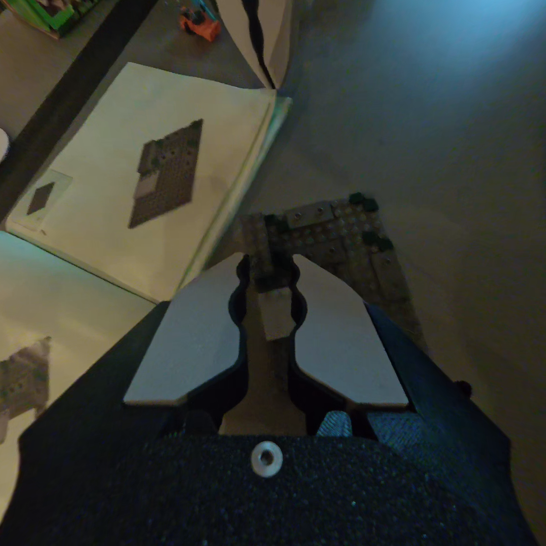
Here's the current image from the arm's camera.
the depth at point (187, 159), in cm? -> approx. 22.4 cm
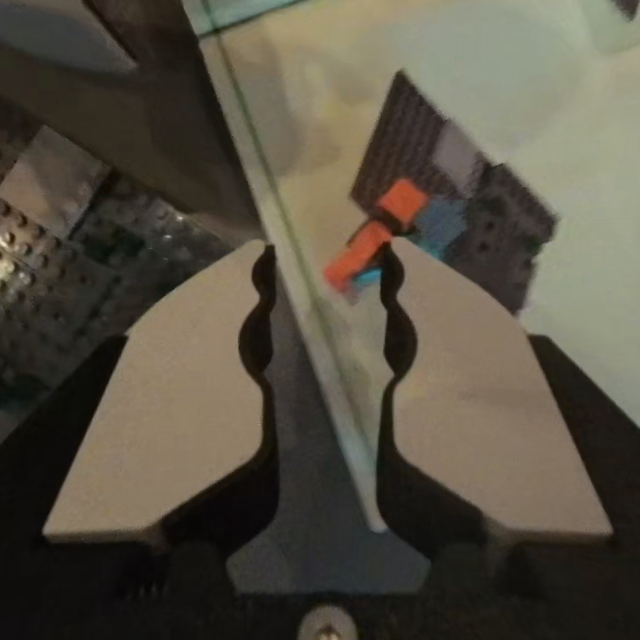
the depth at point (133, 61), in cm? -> approx. 12.9 cm
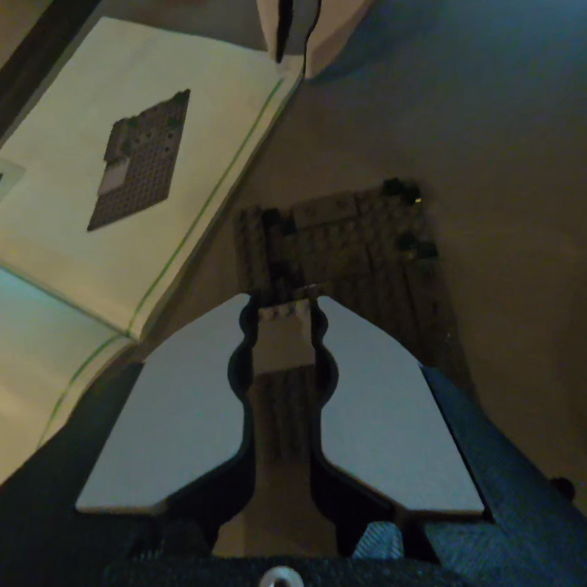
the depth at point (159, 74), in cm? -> approx. 27.5 cm
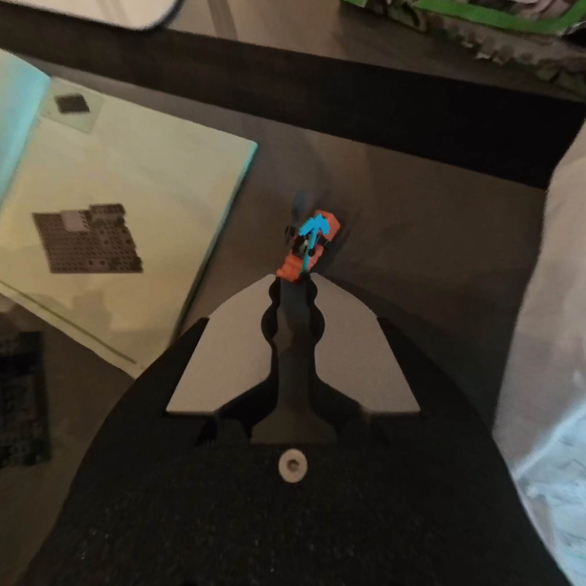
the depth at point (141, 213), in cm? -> approx. 17.8 cm
